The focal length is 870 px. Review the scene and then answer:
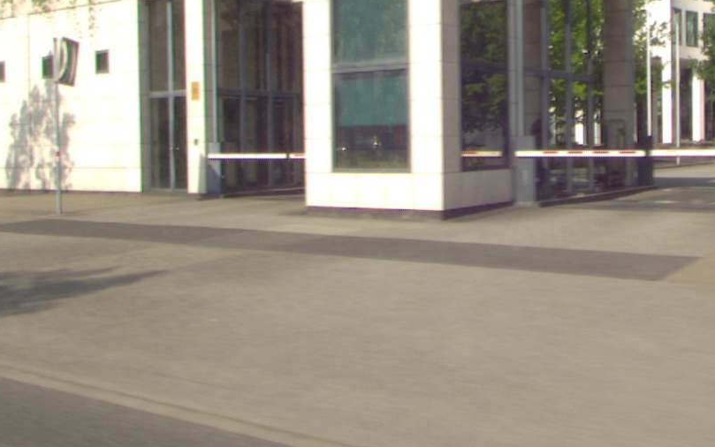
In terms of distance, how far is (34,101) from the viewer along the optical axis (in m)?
25.8

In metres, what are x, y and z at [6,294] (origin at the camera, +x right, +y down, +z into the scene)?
(-3.61, 0.69, 9.61)

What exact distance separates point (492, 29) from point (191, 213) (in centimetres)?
2332

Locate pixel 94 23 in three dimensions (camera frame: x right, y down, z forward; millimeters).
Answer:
(-6998, -5189, 23882)

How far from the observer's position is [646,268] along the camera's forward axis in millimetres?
9445

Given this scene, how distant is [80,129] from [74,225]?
349 inches

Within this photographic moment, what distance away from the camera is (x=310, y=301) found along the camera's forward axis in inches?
331

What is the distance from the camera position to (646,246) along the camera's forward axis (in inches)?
433

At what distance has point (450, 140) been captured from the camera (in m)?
14.5

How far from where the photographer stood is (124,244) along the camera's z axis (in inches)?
519

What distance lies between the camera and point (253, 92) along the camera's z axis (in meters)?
22.2

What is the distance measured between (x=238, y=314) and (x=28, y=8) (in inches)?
810

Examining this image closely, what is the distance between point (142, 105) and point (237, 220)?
8.32 metres

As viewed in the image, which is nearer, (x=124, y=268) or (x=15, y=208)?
(x=124, y=268)

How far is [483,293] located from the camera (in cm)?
842

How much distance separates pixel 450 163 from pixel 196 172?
9.02 metres

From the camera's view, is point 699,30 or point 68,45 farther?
point 699,30

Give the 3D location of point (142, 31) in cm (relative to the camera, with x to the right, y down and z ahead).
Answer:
(-546, -478, 2276)

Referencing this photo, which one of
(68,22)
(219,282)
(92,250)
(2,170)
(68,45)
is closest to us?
(219,282)

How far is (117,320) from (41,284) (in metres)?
2.46

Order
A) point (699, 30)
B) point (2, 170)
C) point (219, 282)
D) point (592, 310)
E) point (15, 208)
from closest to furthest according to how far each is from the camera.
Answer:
point (592, 310), point (219, 282), point (15, 208), point (2, 170), point (699, 30)

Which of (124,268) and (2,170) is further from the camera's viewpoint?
(2,170)

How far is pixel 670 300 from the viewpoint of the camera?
25.4 feet
